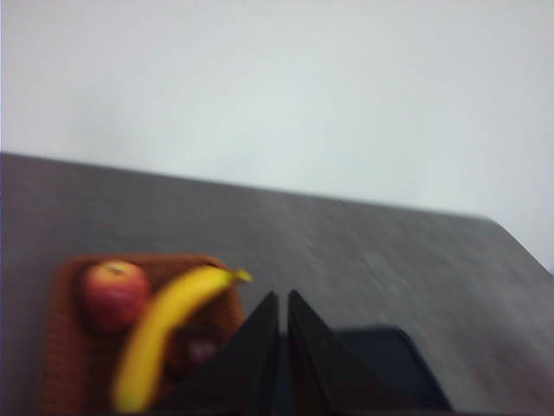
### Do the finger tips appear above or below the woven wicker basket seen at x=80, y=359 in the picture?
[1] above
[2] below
1

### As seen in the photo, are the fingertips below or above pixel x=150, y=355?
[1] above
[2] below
1

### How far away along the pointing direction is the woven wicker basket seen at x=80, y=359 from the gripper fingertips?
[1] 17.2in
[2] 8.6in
2

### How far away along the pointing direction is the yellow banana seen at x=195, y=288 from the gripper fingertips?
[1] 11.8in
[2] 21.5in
1

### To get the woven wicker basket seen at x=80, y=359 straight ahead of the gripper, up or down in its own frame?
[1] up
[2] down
2

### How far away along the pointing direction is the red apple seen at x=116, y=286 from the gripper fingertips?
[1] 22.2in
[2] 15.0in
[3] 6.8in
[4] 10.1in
4

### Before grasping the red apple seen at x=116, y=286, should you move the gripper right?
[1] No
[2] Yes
1

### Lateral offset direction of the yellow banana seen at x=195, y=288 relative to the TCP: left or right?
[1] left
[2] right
1

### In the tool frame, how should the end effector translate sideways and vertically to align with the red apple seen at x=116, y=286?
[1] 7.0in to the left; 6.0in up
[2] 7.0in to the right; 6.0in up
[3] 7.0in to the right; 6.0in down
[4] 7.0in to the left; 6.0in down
4

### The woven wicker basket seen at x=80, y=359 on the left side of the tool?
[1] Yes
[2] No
1

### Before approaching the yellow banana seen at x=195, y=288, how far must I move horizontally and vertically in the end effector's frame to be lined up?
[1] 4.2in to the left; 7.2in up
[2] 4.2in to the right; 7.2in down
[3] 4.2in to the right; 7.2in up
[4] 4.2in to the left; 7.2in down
4

